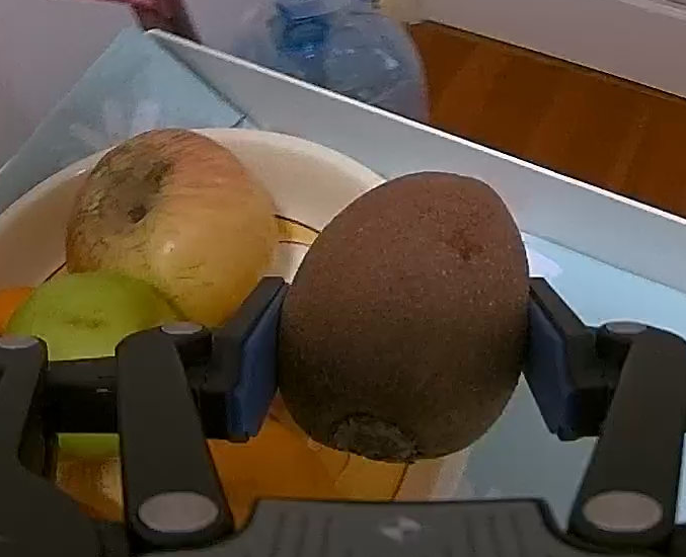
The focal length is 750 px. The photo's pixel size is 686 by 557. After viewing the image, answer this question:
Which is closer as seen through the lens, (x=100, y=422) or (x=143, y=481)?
(x=143, y=481)

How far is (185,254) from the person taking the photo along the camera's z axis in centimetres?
22.2

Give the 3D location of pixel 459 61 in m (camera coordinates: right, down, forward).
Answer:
(0.220, -0.409, 1.377)

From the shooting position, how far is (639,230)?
240 millimetres

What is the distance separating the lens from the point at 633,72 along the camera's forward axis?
49.42 inches

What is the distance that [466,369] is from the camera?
120 millimetres

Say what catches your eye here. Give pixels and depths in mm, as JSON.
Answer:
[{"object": "kiwi", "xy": [405, 308], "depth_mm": 120}]

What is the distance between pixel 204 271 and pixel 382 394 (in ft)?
0.381

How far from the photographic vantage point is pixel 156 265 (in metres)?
0.221

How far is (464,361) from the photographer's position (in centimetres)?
12.0

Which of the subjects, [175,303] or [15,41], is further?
[15,41]

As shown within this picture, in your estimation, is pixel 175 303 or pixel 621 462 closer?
pixel 621 462

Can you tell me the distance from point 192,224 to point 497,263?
121mm

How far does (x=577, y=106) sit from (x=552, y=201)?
1117 millimetres

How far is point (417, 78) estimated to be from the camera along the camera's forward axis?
0.896m

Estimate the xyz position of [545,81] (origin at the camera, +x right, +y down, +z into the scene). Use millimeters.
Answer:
(373, -356, 1320)

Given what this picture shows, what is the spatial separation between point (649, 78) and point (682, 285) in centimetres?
114.6

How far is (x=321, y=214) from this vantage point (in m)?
0.279
